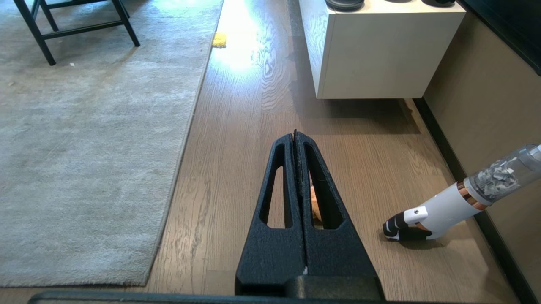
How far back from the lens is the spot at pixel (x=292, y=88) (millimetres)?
It's about 1182 mm away.
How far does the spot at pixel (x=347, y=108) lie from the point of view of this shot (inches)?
Somewhere near 43.3 in.
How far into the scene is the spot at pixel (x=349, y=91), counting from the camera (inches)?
37.1 in.
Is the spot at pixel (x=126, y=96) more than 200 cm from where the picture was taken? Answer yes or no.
no
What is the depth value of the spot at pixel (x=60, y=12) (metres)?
Maybe 1.652 m.
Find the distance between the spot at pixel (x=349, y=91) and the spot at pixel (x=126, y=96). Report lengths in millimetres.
That's roughly 904 mm.
